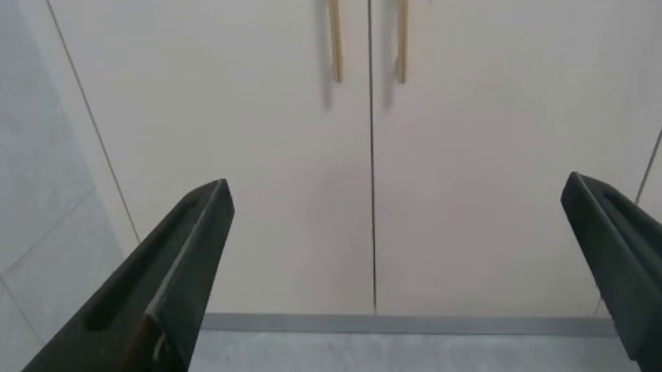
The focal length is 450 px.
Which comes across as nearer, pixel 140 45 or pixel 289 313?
pixel 140 45

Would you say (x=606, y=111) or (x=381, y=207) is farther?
(x=381, y=207)

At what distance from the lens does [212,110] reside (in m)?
0.65

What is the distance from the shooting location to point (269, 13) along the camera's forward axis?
0.57 m

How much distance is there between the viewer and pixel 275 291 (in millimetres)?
838

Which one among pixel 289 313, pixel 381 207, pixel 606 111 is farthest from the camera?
pixel 289 313

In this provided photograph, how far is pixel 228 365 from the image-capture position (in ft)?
2.96

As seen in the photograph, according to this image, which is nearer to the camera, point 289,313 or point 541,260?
point 541,260

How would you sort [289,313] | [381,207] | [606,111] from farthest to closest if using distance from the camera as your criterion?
1. [289,313]
2. [381,207]
3. [606,111]

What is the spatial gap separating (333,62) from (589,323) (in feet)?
2.38

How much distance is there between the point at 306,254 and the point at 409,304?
22.2 centimetres

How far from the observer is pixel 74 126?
0.69m

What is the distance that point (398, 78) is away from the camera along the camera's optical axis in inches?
22.78

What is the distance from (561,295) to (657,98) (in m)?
0.38

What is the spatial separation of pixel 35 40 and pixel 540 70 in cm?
66.7

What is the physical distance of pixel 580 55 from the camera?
0.55m

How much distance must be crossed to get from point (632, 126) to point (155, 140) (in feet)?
2.26

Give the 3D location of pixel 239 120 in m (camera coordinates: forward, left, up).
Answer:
(0.653, 0.128, 0.093)

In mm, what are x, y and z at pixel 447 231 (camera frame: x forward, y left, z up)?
(719, -193, -75)

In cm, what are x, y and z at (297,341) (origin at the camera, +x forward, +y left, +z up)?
(93.1, 7.0, -32.9)

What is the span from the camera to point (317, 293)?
83.0 cm

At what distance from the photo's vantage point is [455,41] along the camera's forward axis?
0.56m

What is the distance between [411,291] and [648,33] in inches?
21.13
